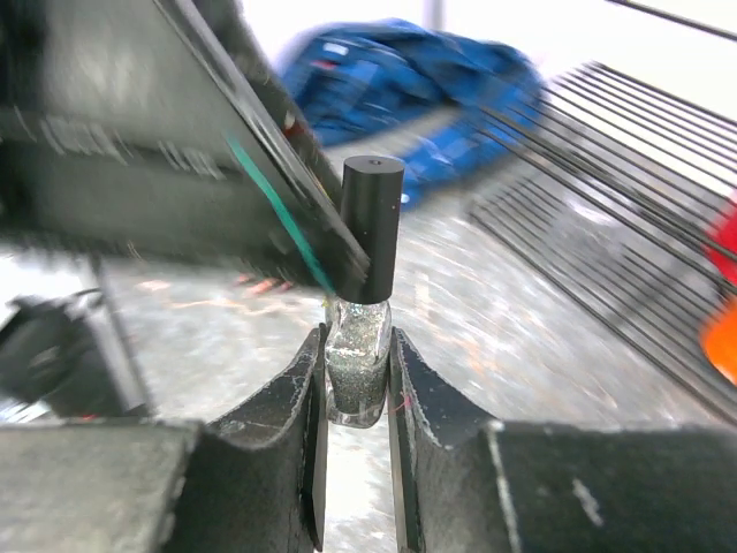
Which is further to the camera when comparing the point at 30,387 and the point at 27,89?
the point at 30,387

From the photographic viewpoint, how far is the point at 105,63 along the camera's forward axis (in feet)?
0.274

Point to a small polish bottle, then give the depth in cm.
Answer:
(357, 369), 12.0 cm

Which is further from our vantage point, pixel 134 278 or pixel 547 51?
pixel 547 51

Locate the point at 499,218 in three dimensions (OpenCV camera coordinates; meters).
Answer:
(0.173, -0.077, 0.584)

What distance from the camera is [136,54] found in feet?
0.274

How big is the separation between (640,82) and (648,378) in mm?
407

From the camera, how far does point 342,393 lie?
0.407ft

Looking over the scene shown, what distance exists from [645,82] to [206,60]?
2.270 ft

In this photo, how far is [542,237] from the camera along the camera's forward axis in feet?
1.817

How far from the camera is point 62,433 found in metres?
0.034

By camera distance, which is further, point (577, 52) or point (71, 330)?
point (577, 52)

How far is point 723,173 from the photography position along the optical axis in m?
0.569

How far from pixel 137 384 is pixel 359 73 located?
51.2 centimetres

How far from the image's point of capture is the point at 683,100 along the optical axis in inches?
22.46

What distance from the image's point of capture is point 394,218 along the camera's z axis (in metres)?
0.110

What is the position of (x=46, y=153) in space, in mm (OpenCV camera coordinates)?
(-63, -25, 88)

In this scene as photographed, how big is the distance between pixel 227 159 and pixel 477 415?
7.0 centimetres
